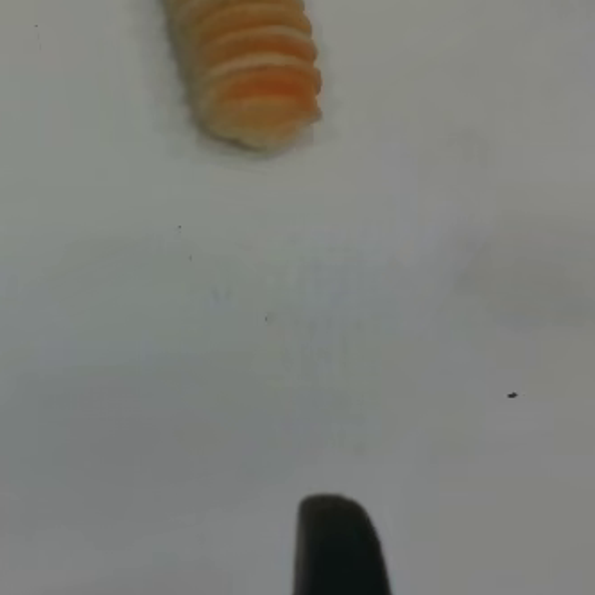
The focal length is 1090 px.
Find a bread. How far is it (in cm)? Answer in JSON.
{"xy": [242, 29], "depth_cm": 50.8}
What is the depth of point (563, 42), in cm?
55.0
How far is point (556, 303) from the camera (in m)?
0.484
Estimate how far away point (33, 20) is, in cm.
56.6
